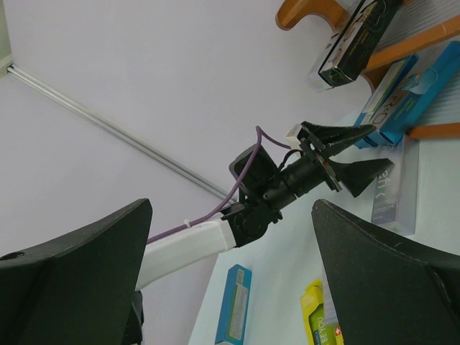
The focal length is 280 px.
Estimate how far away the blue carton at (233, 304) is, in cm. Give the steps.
True size: about 5.9 cm
Endpoints: (222, 303), (247, 307)
Size in pixels = sqrt((247 - 222)^2 + (307 - 303)^2) = 25 px
Depth = focal length * true size / size in pixels = 280 * 5.9 / 25 = 66.1 cm
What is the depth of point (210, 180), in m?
1.137
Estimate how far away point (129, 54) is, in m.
0.773
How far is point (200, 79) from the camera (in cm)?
78.1
